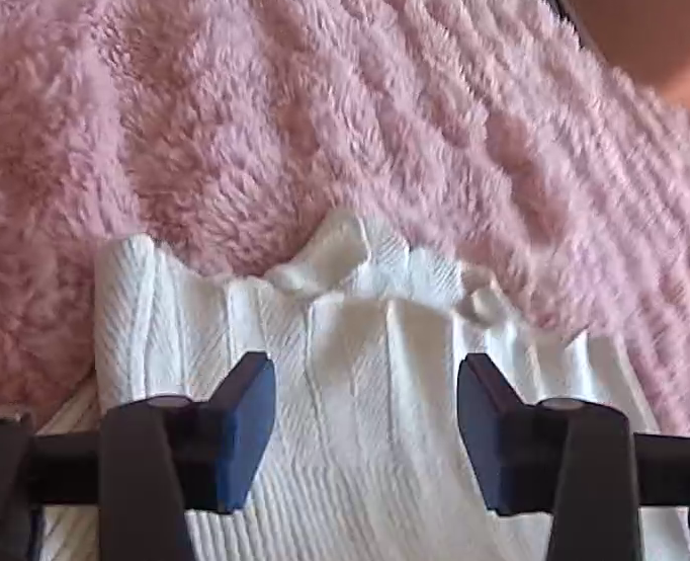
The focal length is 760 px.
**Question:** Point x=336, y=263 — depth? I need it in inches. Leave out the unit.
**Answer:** 13.1

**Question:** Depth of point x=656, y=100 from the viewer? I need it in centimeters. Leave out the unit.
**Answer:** 97.8

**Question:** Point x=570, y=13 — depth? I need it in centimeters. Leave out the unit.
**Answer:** 151.0

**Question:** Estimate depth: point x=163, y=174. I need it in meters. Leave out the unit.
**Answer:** 0.293

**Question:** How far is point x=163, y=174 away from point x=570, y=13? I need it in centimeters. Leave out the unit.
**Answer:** 143.9

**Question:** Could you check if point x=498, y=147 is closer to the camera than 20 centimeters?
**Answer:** No.

